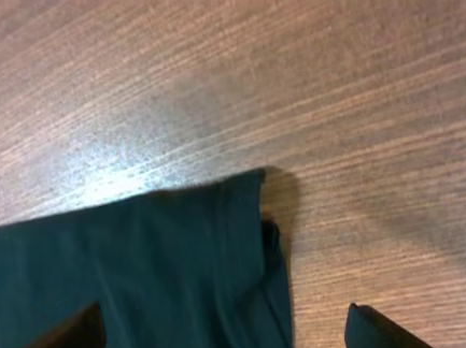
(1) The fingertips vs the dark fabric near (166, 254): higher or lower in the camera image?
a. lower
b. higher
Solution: a
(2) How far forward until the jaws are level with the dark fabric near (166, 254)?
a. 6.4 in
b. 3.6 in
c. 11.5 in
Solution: b
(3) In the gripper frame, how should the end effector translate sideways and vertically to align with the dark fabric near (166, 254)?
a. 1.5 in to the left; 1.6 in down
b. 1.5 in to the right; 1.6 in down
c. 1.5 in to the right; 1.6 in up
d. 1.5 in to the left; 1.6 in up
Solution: a
